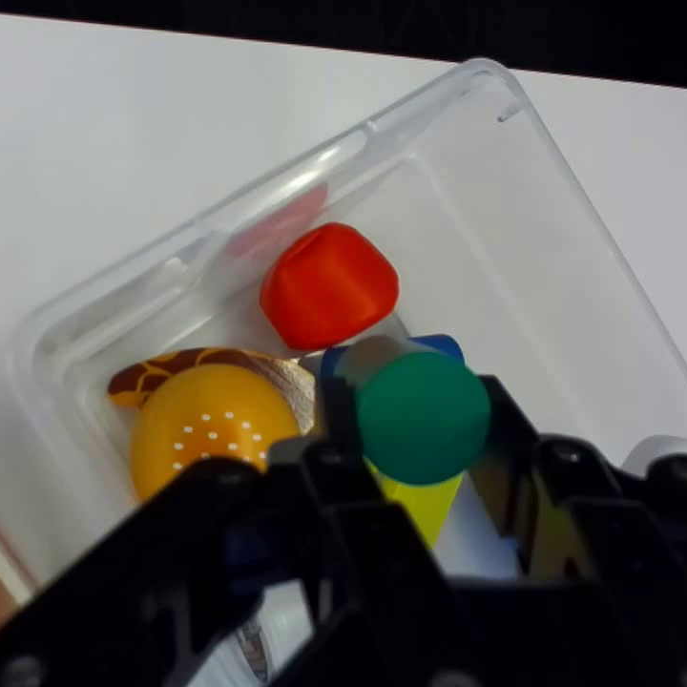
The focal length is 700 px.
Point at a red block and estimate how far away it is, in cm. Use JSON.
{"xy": [328, 287], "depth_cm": 29.0}
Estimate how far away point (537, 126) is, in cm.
25.3
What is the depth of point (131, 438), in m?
0.278
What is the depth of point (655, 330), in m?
0.265
